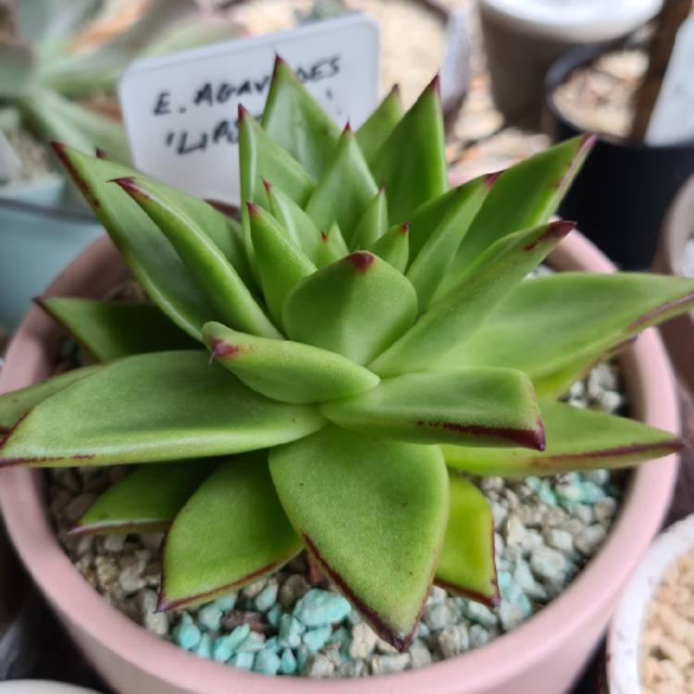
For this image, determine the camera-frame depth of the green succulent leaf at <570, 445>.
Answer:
9.4in
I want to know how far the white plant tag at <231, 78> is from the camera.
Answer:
11.5in
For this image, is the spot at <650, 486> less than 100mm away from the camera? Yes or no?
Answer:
no
